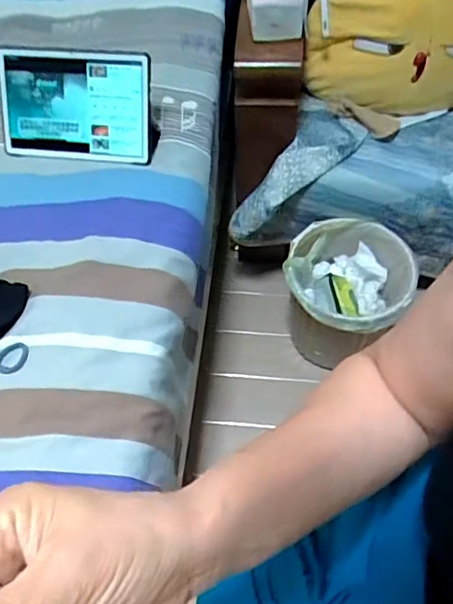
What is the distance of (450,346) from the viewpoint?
277 mm

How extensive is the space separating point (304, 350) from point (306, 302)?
0.877ft

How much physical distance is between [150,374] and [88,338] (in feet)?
0.291

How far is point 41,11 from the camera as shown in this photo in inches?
45.75

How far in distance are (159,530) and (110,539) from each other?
0.065ft

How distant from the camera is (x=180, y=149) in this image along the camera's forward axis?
2.857 feet

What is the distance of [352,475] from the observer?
1.015ft

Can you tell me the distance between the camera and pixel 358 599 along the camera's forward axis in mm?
390

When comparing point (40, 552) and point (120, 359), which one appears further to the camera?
point (120, 359)

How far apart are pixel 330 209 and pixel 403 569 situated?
80.7 cm

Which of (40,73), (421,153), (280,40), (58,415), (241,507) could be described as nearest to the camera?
(241,507)

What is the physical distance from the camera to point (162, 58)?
1000 mm

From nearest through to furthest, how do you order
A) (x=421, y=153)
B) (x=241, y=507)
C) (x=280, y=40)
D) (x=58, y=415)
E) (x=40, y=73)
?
(x=241, y=507)
(x=58, y=415)
(x=40, y=73)
(x=280, y=40)
(x=421, y=153)

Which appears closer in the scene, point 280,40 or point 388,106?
point 280,40

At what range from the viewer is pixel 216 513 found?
22.8 cm

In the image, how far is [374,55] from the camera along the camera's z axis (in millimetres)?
1050

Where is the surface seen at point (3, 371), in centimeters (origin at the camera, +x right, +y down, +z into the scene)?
(-26.6, 8.3, 62.6)

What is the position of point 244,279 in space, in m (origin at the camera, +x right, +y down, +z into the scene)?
(0.047, -0.060, 1.360)

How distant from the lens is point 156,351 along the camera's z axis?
668mm

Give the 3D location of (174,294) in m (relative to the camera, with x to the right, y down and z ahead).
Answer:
(-0.077, -0.012, 0.766)

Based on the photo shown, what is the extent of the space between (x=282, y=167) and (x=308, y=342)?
42.1 cm

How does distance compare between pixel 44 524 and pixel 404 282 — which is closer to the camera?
pixel 44 524

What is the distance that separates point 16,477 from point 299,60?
2.615ft
